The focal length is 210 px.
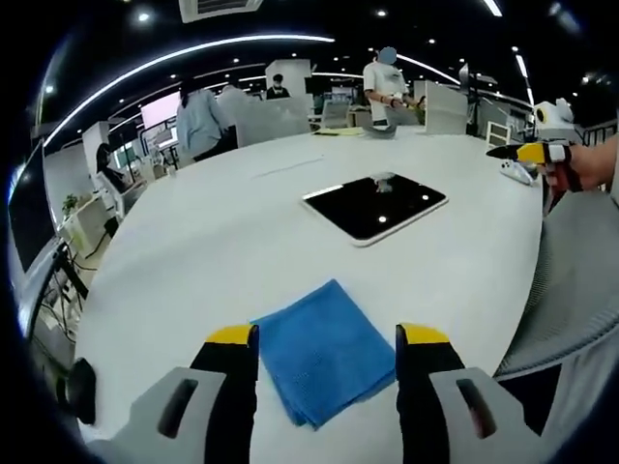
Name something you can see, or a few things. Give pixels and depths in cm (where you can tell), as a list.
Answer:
- dark mirror [374, 206]
- blue cleaning cloth [324, 348]: 13.9 cm
- white desk [213, 241]: 28.5 cm

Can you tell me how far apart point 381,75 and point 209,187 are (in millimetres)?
1726

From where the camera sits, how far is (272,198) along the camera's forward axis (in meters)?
0.380

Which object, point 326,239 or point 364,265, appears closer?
point 364,265

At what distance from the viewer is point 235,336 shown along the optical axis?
3.38 inches

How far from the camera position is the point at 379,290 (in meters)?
0.191

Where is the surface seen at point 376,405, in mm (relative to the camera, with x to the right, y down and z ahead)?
(39, 120, 104)

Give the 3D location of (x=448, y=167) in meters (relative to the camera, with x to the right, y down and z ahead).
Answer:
(0.372, -0.202, 0.491)

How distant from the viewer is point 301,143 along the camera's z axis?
0.828m

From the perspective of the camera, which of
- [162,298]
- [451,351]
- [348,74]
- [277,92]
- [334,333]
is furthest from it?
[348,74]

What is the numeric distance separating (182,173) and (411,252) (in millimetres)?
942

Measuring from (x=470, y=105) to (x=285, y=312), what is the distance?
2349 millimetres

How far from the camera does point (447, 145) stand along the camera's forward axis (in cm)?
77.8

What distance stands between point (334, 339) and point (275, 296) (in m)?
0.079

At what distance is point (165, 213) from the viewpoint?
1.326 feet

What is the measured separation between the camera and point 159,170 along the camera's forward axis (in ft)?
10.660

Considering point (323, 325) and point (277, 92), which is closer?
point (323, 325)

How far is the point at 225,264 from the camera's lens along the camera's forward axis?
24.0cm
